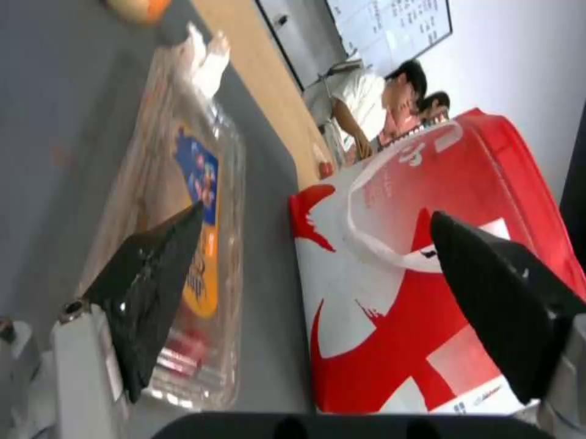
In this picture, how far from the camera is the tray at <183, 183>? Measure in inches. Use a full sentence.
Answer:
The distance from the camera to the tray at <183, 183> is 10.2 in.
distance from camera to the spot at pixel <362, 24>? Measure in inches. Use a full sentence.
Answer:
The estimated depth of the spot at pixel <362, 24> from the camera is 114.0 in.
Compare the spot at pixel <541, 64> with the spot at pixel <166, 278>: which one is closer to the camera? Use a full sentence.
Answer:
From the camera's viewpoint, the closer of the spot at pixel <541, 64> and the spot at pixel <166, 278> is the spot at pixel <166, 278>.
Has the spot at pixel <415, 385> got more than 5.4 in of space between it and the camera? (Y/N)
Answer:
Y
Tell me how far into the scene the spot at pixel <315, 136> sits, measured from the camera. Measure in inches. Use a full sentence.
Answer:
The spot at pixel <315, 136> has a depth from the camera of 32.3 in.
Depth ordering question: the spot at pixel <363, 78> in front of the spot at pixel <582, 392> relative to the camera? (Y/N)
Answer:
N
